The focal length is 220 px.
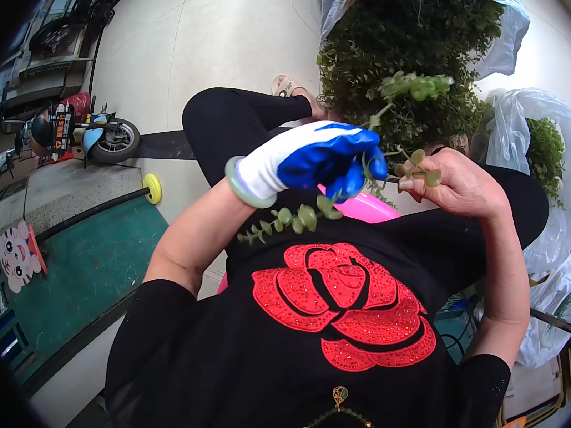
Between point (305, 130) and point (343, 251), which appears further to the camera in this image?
point (343, 251)

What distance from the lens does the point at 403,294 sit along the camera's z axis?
0.21m

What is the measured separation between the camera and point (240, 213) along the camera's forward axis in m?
0.26

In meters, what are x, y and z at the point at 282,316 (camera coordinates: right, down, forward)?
(-0.004, 0.087, 0.172)

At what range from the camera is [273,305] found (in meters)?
0.18

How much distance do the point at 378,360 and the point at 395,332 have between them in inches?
1.25

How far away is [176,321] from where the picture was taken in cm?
150.3

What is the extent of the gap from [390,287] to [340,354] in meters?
0.10

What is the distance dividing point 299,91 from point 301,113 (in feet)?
0.39

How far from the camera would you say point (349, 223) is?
0.33 metres

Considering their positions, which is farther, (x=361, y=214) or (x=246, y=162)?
(x=361, y=214)

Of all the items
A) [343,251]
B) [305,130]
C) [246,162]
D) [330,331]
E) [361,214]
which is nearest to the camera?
[330,331]

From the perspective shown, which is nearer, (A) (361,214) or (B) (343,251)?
(B) (343,251)

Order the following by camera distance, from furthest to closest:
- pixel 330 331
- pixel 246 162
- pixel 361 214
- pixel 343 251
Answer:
pixel 361 214, pixel 343 251, pixel 246 162, pixel 330 331

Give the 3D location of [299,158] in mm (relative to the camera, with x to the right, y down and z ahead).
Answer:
(13, -53, 203)

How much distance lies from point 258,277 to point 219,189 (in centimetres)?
11.0

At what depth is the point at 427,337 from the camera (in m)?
0.15

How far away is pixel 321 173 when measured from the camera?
0.25 m

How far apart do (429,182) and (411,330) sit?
14.5cm

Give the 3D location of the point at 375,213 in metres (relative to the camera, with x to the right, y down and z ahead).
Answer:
(0.190, -0.001, 0.438)

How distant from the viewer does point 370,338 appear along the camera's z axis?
16.4 centimetres

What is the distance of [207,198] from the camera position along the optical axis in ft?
0.81

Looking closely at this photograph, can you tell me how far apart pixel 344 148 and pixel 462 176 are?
0.12 meters
